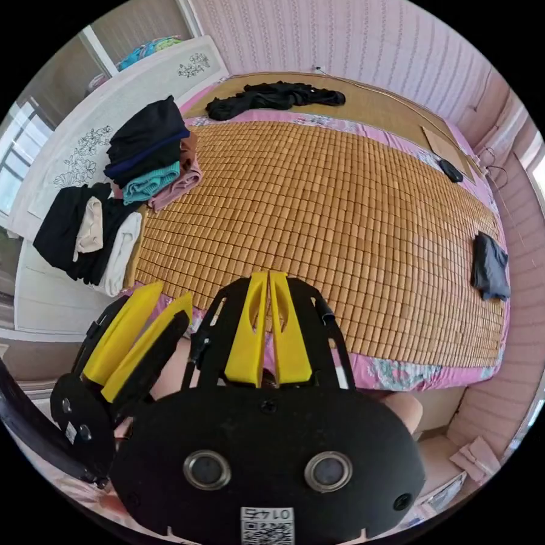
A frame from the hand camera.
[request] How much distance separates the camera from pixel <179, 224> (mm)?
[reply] Approximately 503mm.
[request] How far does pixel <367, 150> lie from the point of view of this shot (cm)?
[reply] 50.7cm, roughly.
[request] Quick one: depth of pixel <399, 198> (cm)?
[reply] Estimated at 45.2cm.
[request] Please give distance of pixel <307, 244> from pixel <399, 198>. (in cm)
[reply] 37.9cm
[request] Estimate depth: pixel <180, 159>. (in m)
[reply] Roughly 0.434m from the viewpoint.
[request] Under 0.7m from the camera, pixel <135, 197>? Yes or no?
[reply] yes
